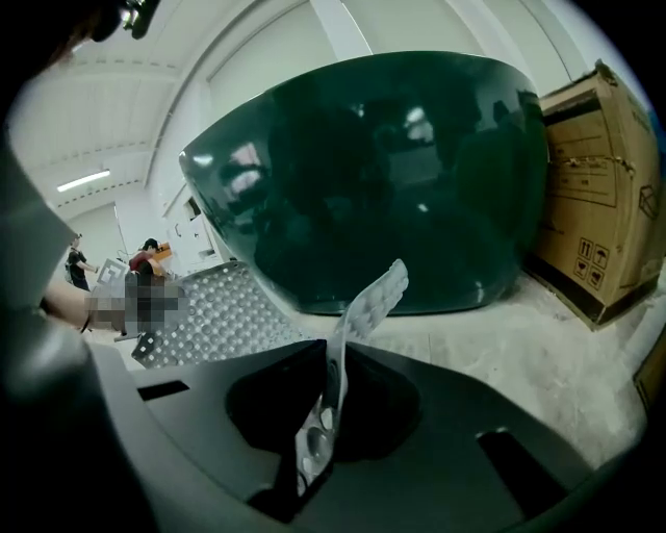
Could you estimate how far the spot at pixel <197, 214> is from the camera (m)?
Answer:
0.912 m.
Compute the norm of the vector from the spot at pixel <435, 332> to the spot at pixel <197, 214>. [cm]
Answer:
147.6 cm.
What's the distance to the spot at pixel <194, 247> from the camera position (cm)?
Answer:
93.8 cm.
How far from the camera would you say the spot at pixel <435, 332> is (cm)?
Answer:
32.6 cm.
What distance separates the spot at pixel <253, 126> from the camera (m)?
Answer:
0.230 m.
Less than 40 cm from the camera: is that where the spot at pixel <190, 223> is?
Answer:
No.
